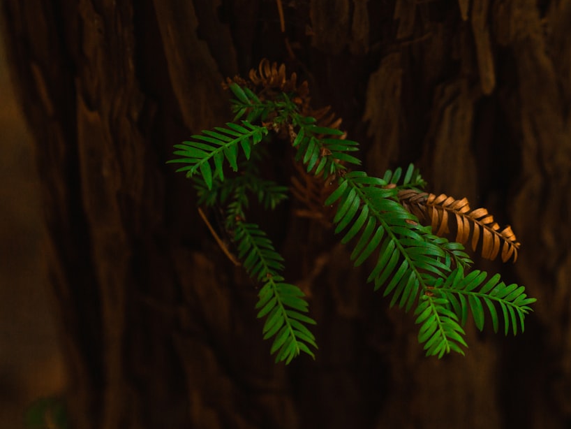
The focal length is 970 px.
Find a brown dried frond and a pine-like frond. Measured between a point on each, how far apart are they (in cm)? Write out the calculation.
Brown dried frond: pixel (463, 223), depth: about 59.3 cm
Pine-like frond: pixel (398, 255), depth: about 55.7 cm
Gap across the image: about 4.5 cm
Depth gap = 59.3 - 55.7 = 3.6 cm
Distance = sqrt(gap across the image^2 + depth gap^2) = sqrt(4.5^2 + 3.6^2) = 5.8 cm
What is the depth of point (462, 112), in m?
0.749
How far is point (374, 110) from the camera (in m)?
0.723
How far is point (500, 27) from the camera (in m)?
0.732
